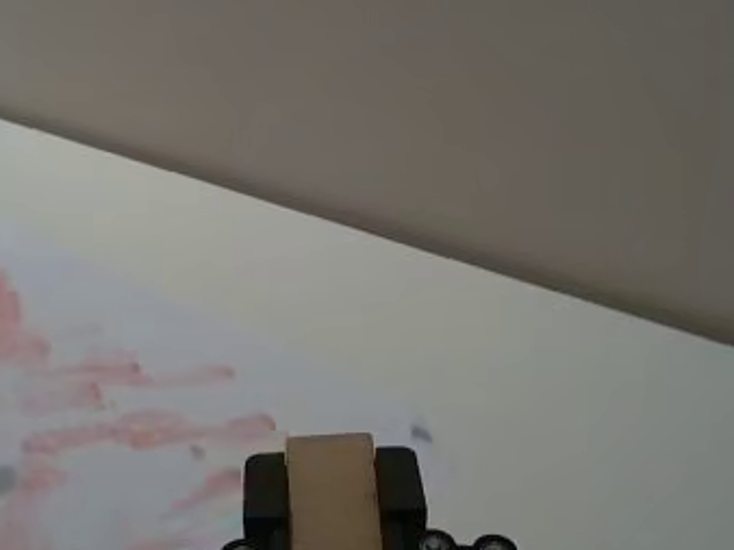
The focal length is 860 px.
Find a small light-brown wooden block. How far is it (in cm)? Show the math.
Pixel: (331, 544)
Endpoints: (291, 545), (380, 541)
Span in the image = sqrt((380 - 291)^2 + (545 - 541)^2) = 89 px
True span: about 1.6 cm
Depth = focal length * true span / span in the image = 860 * 1.6 / 89 = 15.5 cm
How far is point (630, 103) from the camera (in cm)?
34.7
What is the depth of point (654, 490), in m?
0.314
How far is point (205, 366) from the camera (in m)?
0.354
